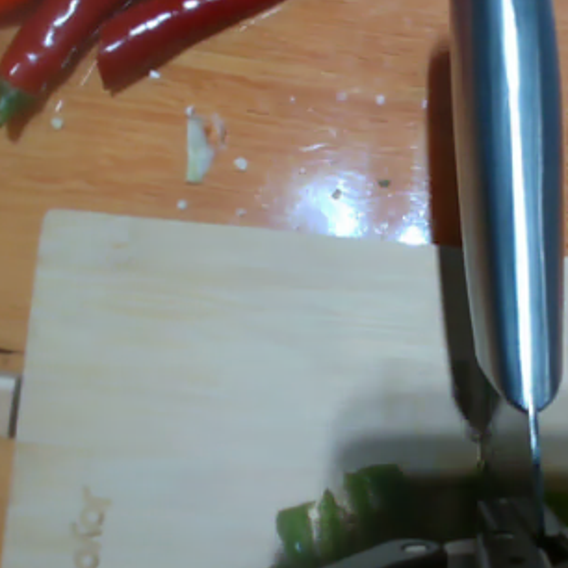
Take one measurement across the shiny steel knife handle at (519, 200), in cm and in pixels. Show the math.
True span ~ 2.1 cm
Opposite edges: (461, 204), (561, 198)
Span in pixels = sqrt((561 - 461)**2 + (204 - 198)**2) = 100 px
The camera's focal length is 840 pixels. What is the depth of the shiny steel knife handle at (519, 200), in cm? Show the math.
Depth = focal length * true span / span in pixels = 840 * 2.1 / 100 = 17.6 cm
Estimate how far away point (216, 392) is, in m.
0.259
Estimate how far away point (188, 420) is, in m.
0.258
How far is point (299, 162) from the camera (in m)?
0.280
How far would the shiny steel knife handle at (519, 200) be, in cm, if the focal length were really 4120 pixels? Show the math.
Depth = focal length * true span / span in pixels = 4120 * 2.1 / 100 = 86.5 cm
